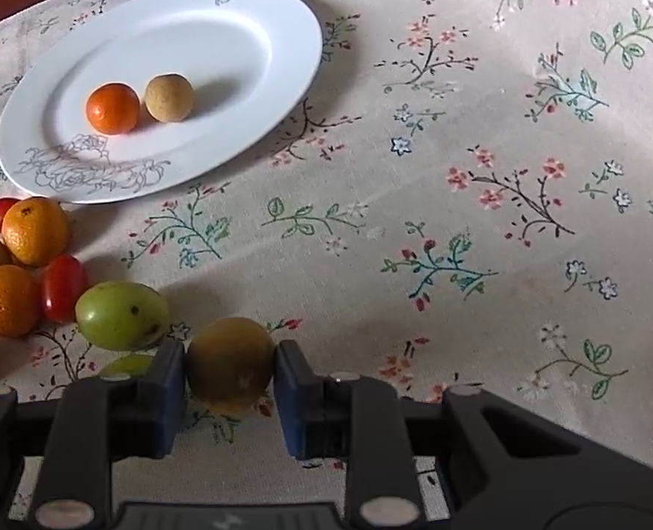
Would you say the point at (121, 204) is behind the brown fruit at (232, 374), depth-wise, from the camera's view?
yep
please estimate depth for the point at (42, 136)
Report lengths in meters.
approximately 0.287 m
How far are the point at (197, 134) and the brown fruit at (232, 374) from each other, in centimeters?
approximately 17.0 cm
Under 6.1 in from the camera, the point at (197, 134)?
nope
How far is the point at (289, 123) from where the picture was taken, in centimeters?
approximately 27.3 cm
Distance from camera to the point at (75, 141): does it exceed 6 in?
yep
